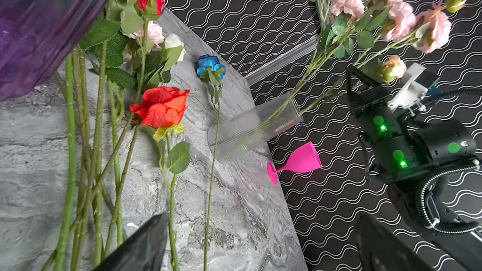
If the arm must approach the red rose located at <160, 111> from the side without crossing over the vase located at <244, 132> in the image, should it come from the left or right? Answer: left
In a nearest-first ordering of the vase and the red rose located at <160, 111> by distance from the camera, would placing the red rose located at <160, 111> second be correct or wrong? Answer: wrong
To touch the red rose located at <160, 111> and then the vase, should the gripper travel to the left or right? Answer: right
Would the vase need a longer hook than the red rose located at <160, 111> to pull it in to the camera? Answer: yes
